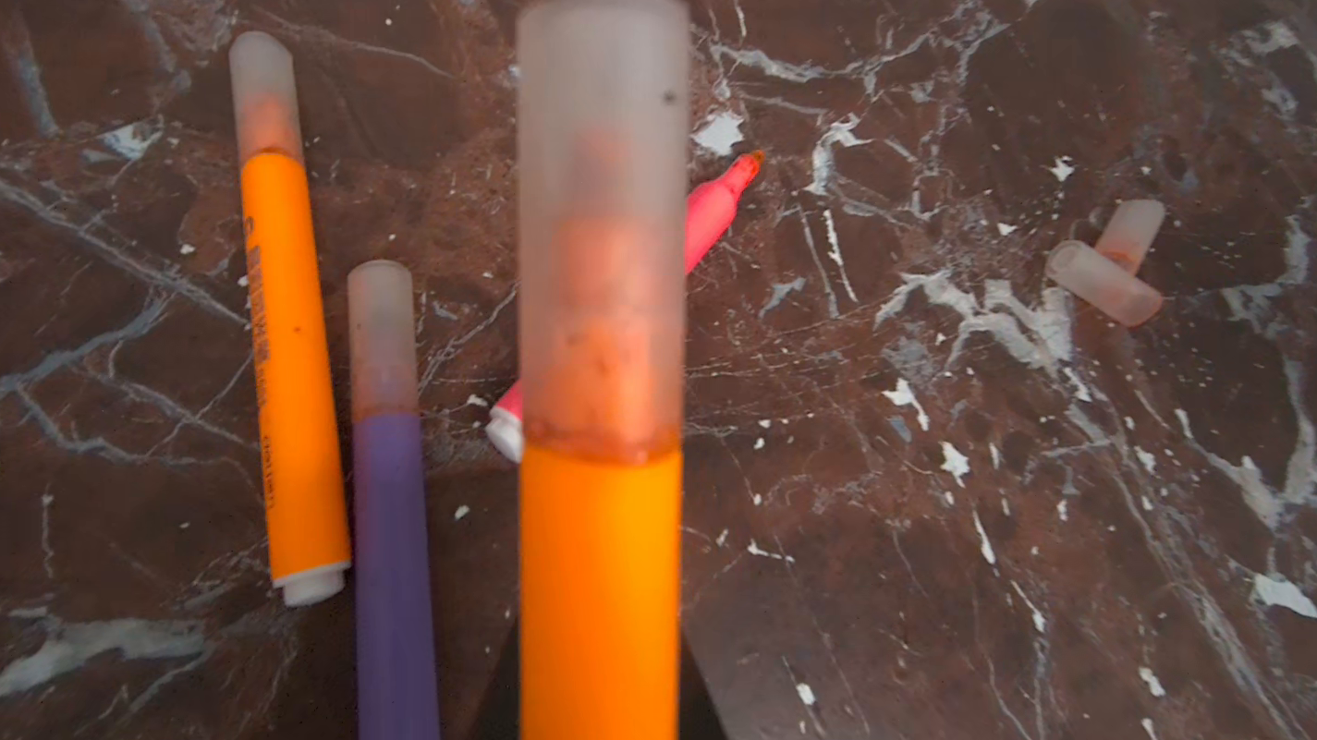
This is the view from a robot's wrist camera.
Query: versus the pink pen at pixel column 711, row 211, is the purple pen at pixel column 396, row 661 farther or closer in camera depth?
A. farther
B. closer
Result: B
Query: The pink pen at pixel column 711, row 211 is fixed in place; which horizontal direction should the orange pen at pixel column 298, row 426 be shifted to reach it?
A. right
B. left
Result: A
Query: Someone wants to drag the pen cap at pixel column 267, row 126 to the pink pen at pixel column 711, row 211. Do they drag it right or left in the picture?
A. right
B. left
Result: A
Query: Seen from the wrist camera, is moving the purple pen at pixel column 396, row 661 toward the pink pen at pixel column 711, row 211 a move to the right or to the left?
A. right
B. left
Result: A
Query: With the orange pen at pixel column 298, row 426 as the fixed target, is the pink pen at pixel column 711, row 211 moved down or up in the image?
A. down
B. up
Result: A
